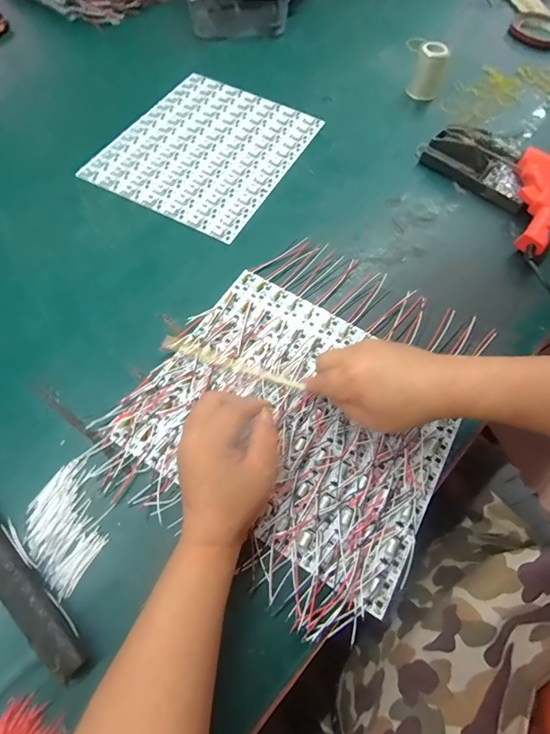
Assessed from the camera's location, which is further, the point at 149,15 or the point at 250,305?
the point at 149,15

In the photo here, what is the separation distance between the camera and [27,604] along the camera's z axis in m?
0.292

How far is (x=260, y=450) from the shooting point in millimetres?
291

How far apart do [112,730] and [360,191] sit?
0.591 meters

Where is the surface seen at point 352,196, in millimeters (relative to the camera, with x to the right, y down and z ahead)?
(108, -238, 533)

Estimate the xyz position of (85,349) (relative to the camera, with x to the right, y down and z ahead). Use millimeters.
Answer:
(-205, -19, 414)

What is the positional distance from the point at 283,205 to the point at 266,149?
10.7cm

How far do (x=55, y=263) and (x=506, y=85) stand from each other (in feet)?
2.571

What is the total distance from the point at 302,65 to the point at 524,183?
447 mm

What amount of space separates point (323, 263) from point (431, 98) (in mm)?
406

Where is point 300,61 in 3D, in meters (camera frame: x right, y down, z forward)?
(0.047, -0.558, 0.697)

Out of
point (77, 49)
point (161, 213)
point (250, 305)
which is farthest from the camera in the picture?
point (77, 49)

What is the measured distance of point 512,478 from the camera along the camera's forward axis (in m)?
0.551

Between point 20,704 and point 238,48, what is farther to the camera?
point 238,48

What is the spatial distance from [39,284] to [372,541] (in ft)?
1.488

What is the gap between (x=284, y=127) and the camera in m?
0.589

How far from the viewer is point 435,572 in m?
0.373

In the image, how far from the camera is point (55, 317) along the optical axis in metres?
0.430

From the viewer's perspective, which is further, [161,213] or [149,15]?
[149,15]

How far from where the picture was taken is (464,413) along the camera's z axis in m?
0.311

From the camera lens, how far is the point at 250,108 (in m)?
0.608

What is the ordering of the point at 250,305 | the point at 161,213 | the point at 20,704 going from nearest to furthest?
the point at 20,704, the point at 250,305, the point at 161,213

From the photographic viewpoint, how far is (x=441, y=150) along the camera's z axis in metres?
0.545
